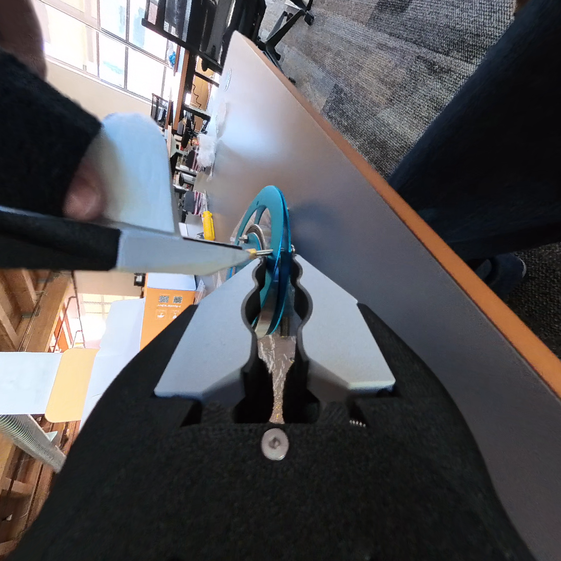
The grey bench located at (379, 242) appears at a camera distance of 121 mm.
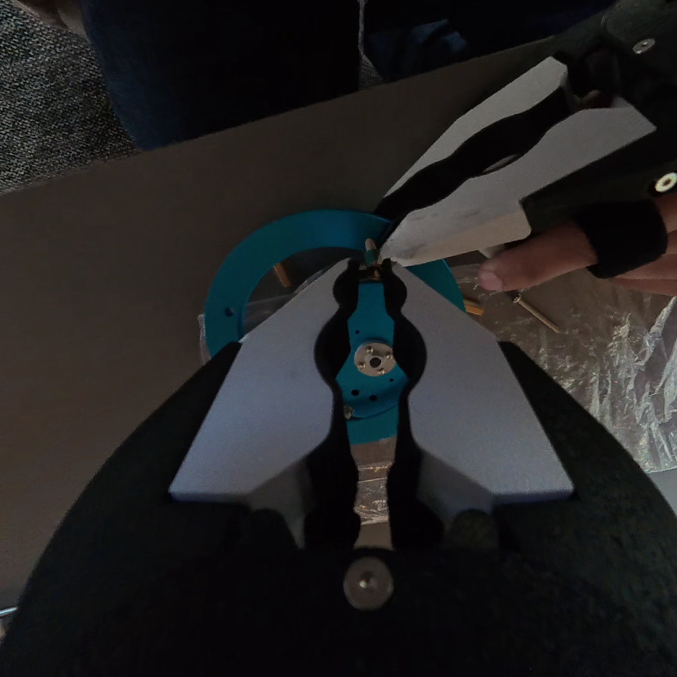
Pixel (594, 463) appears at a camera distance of 66 mm.
